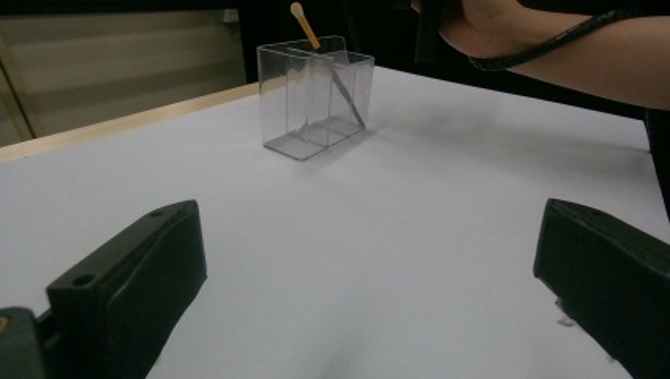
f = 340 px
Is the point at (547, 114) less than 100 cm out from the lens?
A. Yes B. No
A. Yes
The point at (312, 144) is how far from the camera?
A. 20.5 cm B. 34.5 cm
B. 34.5 cm
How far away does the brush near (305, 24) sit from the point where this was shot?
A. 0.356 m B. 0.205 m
A. 0.356 m
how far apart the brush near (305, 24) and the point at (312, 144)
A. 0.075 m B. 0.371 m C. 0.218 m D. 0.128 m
D. 0.128 m
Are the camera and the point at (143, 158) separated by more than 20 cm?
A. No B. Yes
B. Yes
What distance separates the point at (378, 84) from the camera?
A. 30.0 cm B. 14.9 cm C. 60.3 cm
C. 60.3 cm
